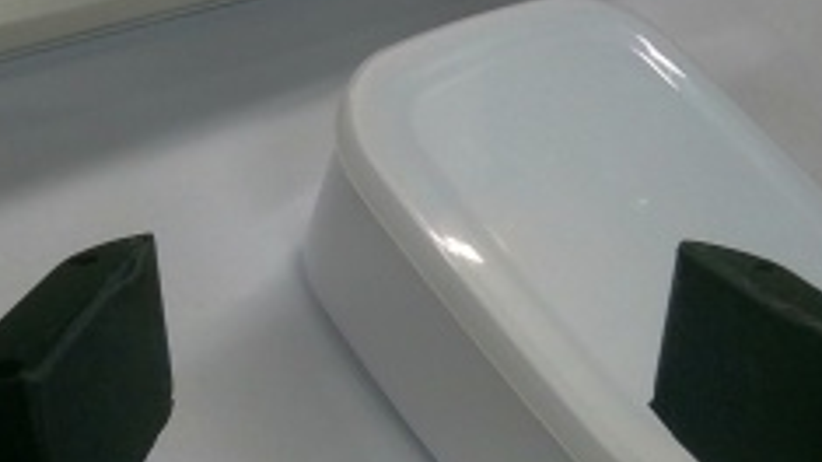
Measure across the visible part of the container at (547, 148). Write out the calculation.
Actual size ≈ 12.1 cm
Edge pixels: (414, 426), (733, 107)
Size in the image = √((733 − 414)² + (426 − 107)²) = 451 px
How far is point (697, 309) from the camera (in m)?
0.098
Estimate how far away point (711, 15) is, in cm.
36.0
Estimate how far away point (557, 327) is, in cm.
14.8
